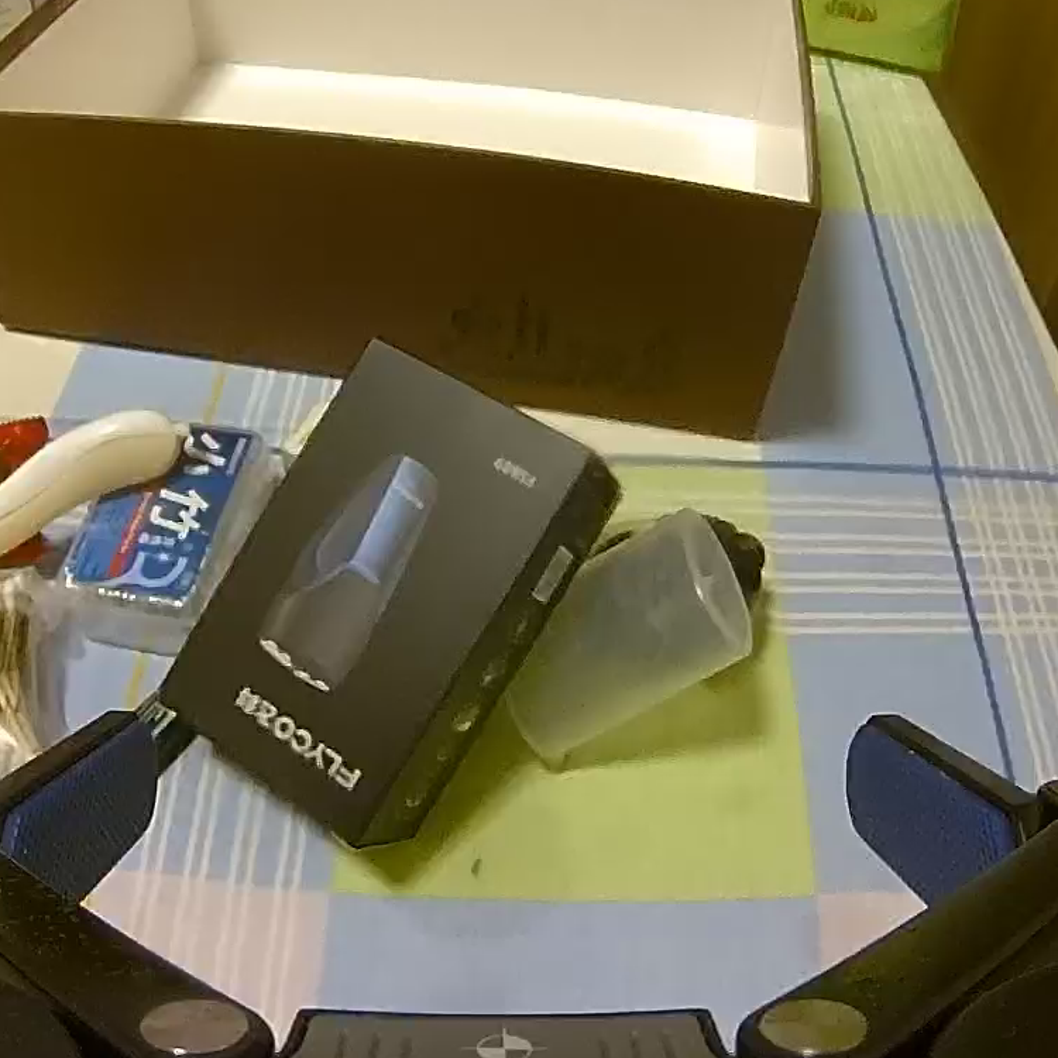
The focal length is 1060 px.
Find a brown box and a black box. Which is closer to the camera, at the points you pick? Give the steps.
Brown box: at (320, 89), depth: about 57.8 cm
Black box: at (406, 560), depth: about 28.8 cm
Comparison: 28.8 < 57.8
Answer: black box
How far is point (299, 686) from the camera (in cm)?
28.7
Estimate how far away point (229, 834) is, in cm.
30.8
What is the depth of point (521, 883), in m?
0.301
